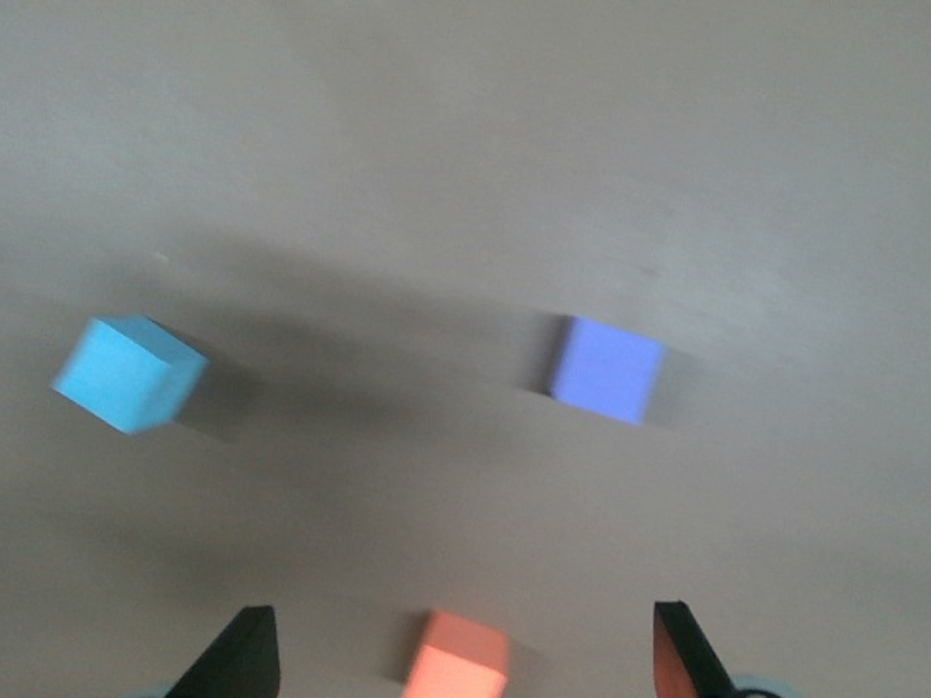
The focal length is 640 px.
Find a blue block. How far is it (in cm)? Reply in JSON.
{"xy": [131, 372], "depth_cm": 45.0}
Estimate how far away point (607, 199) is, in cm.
48.3
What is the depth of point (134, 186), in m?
0.487
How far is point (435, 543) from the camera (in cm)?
52.2
